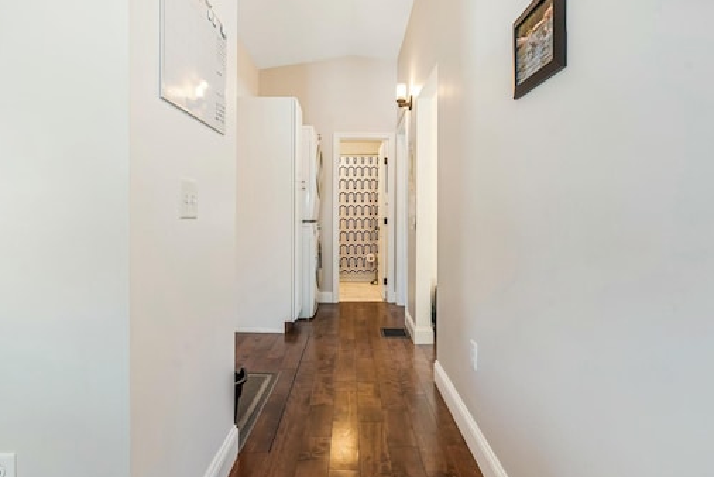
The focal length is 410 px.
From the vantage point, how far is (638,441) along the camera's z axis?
2.68 feet

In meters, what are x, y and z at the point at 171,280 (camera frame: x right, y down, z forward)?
(-0.50, 0.11, 1.11)

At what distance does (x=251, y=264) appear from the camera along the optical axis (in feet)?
12.0

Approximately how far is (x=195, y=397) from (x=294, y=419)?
2.82 feet

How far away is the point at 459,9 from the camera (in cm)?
204

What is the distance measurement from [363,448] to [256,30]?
3790mm

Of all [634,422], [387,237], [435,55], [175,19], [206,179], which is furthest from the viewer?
[387,237]

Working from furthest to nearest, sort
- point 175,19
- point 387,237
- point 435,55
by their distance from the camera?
point 387,237
point 435,55
point 175,19

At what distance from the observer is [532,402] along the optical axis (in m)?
1.27

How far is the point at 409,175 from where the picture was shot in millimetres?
3697

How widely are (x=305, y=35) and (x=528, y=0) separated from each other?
3.37 m

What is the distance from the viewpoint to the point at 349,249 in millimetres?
6720

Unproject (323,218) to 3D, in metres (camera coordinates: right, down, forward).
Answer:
(-0.40, -0.25, 4.86)

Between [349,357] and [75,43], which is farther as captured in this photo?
[349,357]

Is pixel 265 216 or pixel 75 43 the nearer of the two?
pixel 75 43

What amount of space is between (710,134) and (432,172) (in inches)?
105

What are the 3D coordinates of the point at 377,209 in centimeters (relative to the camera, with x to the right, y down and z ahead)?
(31, -46, 644)

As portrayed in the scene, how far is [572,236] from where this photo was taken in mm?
1047

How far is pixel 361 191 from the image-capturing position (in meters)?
6.60

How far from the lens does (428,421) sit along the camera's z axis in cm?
207

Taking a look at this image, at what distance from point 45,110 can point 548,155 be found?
4.14ft

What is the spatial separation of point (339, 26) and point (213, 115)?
315 cm

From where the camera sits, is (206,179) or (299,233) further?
(299,233)
